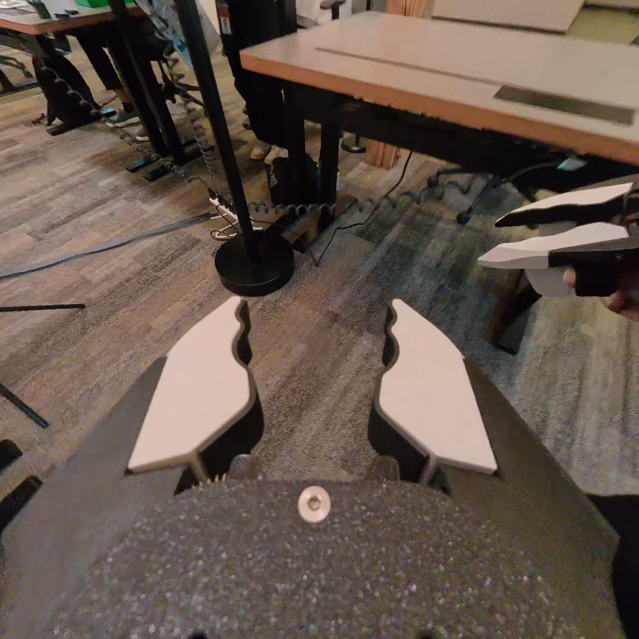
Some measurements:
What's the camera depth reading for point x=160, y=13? 1.41 m
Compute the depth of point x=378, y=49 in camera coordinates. 0.78 m
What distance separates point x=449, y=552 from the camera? 0.04 m
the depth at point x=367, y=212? 1.59 m
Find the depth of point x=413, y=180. 1.79 m
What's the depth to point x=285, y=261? 1.26 m
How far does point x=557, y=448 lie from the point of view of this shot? 0.89 m
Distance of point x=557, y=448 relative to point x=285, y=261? 1.23 m
